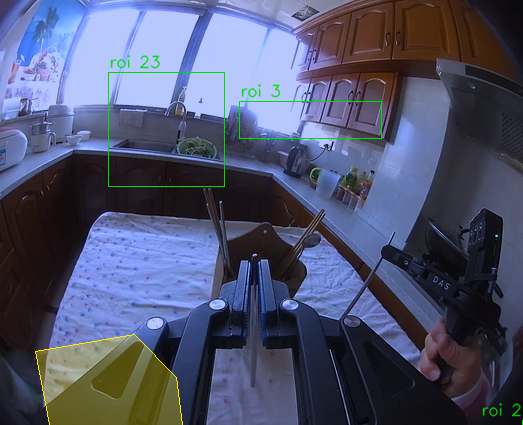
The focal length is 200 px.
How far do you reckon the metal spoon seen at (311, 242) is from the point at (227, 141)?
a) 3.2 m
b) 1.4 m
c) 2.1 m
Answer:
b
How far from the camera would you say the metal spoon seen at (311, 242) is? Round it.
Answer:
0.3 m
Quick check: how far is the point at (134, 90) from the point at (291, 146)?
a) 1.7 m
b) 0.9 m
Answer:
a
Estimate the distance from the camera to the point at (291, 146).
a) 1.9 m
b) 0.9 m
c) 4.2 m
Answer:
a
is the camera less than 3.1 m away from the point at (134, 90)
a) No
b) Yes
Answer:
b
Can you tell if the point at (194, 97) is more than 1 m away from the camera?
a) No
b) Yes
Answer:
b
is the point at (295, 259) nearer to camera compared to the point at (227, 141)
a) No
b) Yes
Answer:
b
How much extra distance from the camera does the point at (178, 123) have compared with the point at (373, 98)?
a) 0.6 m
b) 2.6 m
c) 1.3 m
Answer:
a
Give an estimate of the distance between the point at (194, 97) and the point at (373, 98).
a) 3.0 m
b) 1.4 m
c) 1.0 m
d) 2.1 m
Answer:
b
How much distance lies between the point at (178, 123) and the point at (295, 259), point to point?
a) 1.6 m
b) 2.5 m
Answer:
a
